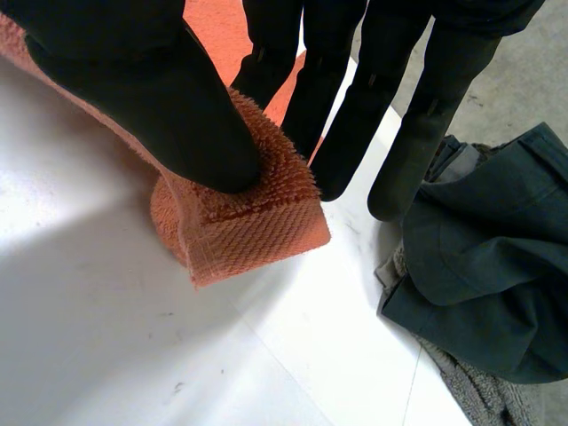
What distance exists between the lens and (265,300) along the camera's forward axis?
21.9 centimetres

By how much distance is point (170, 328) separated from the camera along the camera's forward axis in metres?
0.17

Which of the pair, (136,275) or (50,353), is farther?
(136,275)

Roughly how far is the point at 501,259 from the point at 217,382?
18.7cm

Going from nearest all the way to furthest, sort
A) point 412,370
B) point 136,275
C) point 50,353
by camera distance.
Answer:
point 50,353, point 136,275, point 412,370

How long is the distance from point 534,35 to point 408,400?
0.54 meters

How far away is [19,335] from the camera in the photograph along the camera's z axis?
135mm

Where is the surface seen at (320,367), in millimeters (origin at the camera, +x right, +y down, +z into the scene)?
(25, 99, 219)

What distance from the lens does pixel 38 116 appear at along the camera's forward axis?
18.6 centimetres

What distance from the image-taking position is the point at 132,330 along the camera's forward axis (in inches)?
6.35

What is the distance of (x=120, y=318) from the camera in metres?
0.16

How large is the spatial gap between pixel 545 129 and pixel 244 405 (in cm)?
24.0

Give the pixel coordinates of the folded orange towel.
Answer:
(249, 223)

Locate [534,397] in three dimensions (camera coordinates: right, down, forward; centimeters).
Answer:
(19.7, 14.5, 26.9)

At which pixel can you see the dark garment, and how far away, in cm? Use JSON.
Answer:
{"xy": [479, 257], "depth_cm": 22.2}

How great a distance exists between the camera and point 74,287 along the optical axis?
0.15 meters

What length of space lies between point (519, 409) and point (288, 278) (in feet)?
0.68

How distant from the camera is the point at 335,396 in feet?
0.71

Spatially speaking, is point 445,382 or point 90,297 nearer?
point 90,297
